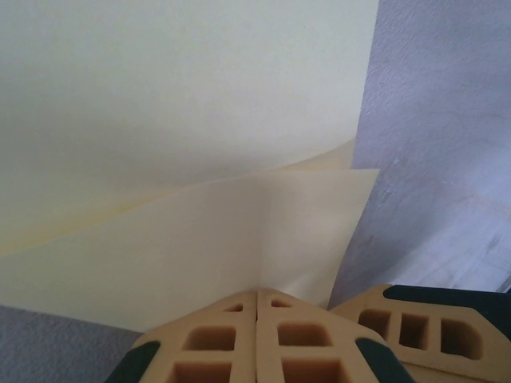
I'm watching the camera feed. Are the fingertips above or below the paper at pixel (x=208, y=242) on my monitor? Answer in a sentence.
The fingertips appear below the paper at pixel (x=208, y=242) in the picture.
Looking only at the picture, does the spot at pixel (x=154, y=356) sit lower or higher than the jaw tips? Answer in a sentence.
In the picture, the spot at pixel (x=154, y=356) appears lower than the jaw tips.
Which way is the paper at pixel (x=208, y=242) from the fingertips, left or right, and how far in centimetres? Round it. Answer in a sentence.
The left/right gap between the gripper fingers and the paper at pixel (x=208, y=242) measures 1 centimetre left.
